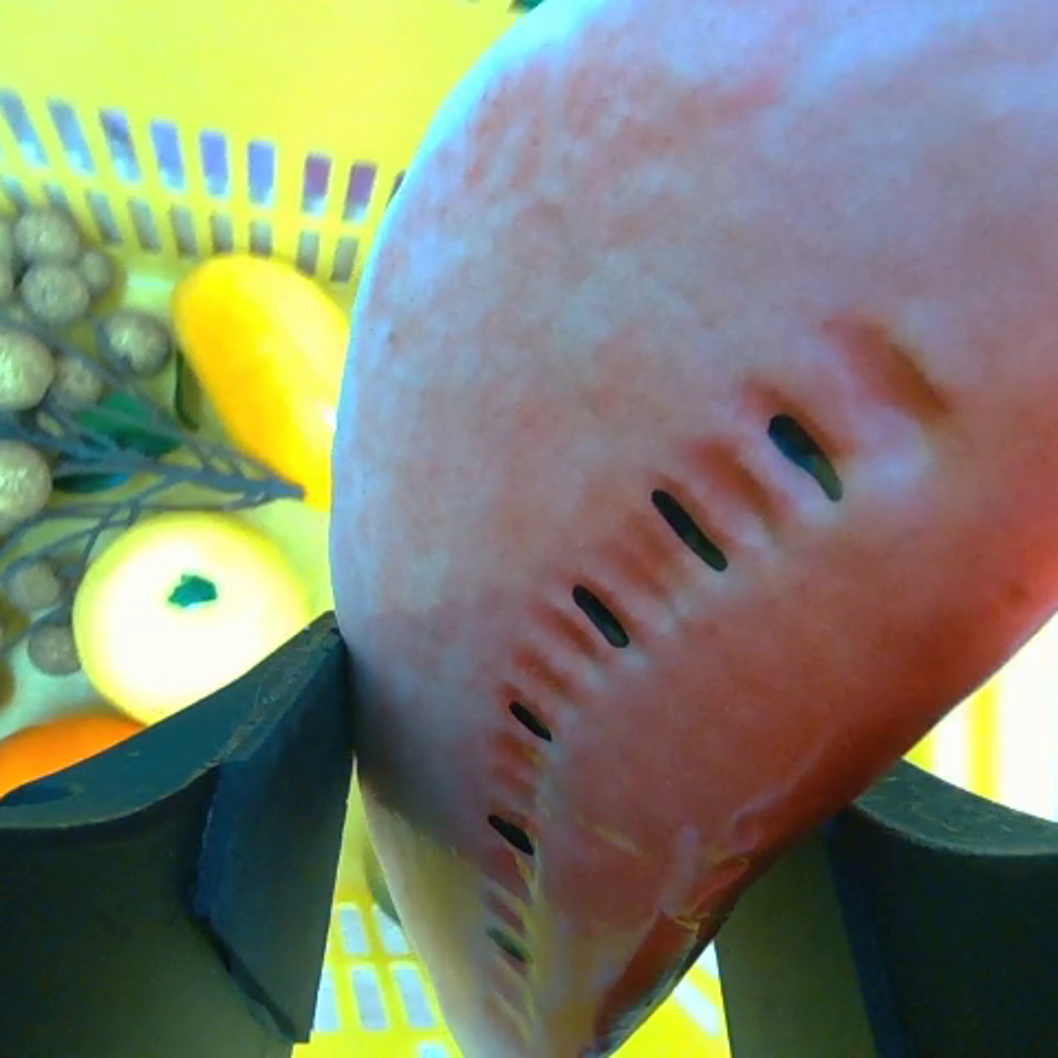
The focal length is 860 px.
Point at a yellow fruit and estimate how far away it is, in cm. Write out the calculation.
Position in the image: (190, 600)
Endpoints: (81, 668), (274, 544)
Size in the image = √((274 - 81)² + (668 - 544)²) = 229 px
Actual size ≈ 7.6 cm
Depth = focal length · actual size / size in the image = 860 · 7.6 / 229 = 28.5 cm
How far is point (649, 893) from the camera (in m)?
0.09
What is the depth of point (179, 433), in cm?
32.5
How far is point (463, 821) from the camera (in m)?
0.11
